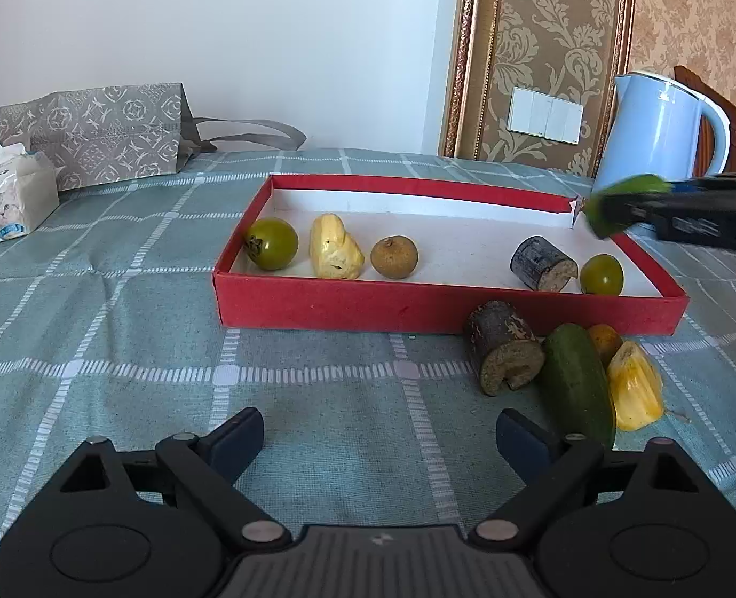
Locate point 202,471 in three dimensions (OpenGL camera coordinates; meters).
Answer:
(-0.037, -0.038, -0.077)

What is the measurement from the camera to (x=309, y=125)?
0.720 m

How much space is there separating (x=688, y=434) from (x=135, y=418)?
0.286 m

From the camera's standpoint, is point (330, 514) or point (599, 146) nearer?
point (330, 514)

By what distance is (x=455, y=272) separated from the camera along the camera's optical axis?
0.917 feet

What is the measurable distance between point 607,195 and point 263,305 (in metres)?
0.215

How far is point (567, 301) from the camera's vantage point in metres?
0.207

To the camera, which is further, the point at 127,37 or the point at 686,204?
the point at 127,37

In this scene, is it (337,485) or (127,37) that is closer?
(337,485)

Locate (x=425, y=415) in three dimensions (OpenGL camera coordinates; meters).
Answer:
(0.026, -0.052, -0.173)

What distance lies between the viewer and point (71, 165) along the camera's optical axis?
0.376m

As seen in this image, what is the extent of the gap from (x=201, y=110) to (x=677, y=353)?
80.6 centimetres

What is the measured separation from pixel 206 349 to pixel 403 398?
0.103 m

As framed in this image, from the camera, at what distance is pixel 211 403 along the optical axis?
16.7 centimetres

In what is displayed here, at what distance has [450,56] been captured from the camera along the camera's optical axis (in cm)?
60.3

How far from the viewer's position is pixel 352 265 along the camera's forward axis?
0.823ft

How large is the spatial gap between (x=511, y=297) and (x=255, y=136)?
0.494 meters

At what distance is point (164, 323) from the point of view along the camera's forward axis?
210mm

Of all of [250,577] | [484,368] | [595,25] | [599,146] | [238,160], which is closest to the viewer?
[250,577]

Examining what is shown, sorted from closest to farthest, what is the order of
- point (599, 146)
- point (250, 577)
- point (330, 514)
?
point (250, 577) → point (330, 514) → point (599, 146)

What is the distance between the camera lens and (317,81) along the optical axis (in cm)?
67.7

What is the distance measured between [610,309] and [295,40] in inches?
27.57

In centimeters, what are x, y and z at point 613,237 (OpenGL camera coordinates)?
(22.7, 6.0, -31.9)
